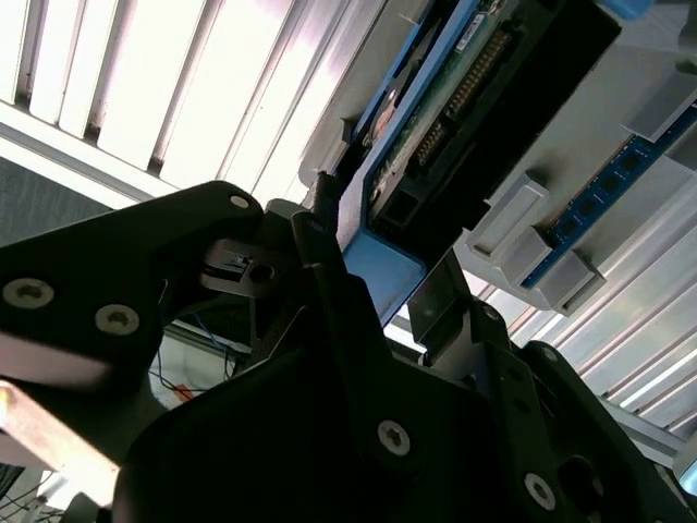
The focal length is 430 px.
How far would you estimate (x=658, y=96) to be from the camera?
228 millimetres

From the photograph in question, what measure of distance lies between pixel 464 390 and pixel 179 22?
0.765 feet

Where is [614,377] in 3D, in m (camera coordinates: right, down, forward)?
(0.222, 0.098, 0.354)

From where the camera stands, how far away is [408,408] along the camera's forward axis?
0.070 metres

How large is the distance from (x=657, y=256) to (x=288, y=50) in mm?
275

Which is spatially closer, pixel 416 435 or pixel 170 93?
pixel 416 435

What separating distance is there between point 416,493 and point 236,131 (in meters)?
0.234

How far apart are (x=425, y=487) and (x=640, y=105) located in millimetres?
255

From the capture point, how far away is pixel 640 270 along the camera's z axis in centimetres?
29.9

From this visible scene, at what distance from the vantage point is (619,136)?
0.244m

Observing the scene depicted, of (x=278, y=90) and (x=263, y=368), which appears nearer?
(x=263, y=368)

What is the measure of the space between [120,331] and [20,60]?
0.257m

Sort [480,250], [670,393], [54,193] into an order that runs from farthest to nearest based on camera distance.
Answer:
1. [54,193]
2. [670,393]
3. [480,250]

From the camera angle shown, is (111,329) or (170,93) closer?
(111,329)

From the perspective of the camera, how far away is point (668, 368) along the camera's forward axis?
34.7cm

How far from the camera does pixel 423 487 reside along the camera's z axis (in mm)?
63

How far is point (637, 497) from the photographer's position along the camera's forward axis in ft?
0.265

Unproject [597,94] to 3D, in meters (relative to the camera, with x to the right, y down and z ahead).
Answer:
(0.136, -0.089, 0.231)

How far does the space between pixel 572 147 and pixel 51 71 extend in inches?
11.76

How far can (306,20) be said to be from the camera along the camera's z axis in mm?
223

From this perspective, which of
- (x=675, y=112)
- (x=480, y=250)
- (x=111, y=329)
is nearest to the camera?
(x=111, y=329)

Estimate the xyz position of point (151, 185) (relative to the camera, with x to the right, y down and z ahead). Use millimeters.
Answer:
(-125, -47, 274)

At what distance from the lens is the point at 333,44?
228 millimetres
